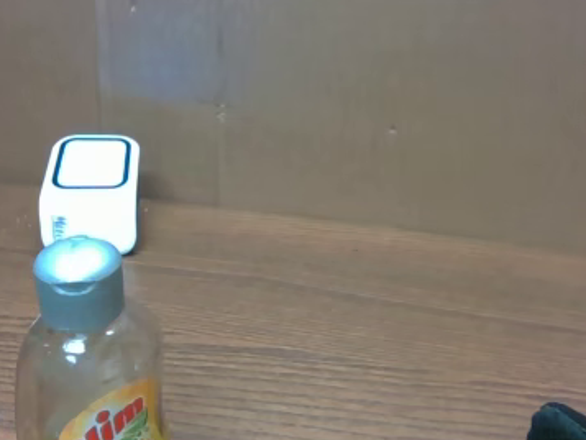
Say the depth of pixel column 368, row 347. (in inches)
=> Around 16.5 in.
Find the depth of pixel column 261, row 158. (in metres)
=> Around 0.623 m.
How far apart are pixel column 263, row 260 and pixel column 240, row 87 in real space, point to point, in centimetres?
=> Around 19.9 cm.
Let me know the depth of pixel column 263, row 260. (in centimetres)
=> Around 53.7 cm.
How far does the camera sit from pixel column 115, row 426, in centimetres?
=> Around 20.6 cm.
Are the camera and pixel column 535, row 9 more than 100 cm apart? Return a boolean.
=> False
